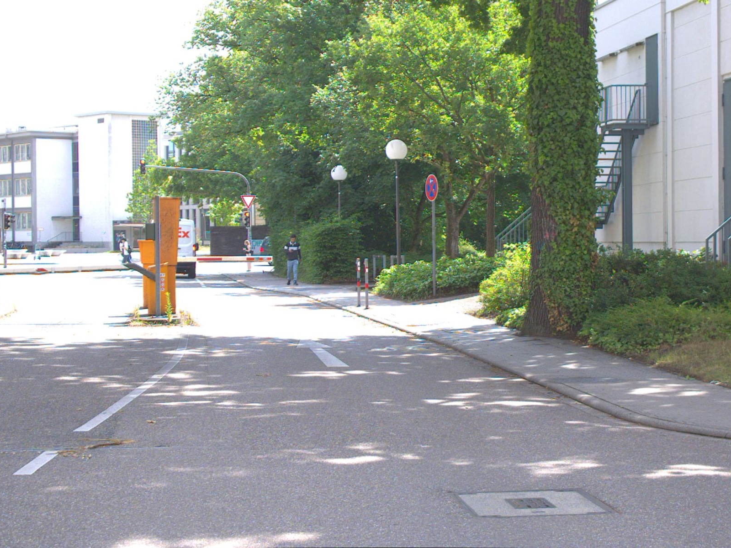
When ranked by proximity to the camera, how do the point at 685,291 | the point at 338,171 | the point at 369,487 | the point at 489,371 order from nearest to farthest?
the point at 369,487
the point at 489,371
the point at 685,291
the point at 338,171

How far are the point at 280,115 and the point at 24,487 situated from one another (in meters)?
51.2

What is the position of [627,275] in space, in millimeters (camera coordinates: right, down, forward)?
(3548, 23, 21119)

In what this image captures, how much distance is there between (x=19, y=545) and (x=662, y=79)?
34442 millimetres

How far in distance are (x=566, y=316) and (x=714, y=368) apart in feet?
16.2

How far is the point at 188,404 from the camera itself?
1347cm

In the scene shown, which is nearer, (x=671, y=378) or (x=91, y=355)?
(x=671, y=378)

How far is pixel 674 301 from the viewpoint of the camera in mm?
19322

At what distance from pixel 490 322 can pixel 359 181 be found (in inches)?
1327

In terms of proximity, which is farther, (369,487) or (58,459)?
(58,459)

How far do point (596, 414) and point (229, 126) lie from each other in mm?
59449

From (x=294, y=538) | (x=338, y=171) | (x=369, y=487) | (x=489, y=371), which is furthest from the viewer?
(x=338, y=171)

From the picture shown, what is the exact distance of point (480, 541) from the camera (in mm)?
7778

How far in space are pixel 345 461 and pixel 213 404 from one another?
3410 millimetres

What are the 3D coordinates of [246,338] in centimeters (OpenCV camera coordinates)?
(-164, 89, 2168)

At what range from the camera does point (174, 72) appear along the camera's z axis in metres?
73.6

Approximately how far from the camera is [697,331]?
18293mm

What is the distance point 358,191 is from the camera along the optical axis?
57.6 m

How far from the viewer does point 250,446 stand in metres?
11.0

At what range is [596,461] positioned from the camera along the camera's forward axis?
10326mm

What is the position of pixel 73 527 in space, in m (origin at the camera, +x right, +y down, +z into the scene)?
(-1.50, 1.30, 8.09)

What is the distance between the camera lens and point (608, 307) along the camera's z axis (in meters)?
20.5
